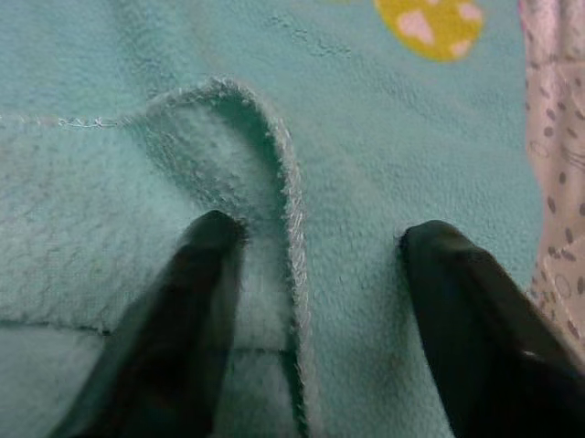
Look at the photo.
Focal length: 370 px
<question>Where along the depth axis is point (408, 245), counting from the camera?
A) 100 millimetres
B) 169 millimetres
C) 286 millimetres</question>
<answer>A) 100 millimetres</answer>
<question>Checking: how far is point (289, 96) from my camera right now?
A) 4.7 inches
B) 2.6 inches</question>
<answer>A) 4.7 inches</answer>
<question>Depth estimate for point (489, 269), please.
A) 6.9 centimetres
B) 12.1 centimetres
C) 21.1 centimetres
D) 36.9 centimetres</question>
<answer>A) 6.9 centimetres</answer>
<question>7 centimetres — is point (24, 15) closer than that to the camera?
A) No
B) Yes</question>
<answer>A) No</answer>
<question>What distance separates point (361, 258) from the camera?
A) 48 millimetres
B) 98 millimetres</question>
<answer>B) 98 millimetres</answer>
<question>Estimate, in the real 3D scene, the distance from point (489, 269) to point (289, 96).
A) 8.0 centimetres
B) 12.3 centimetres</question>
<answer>A) 8.0 centimetres</answer>
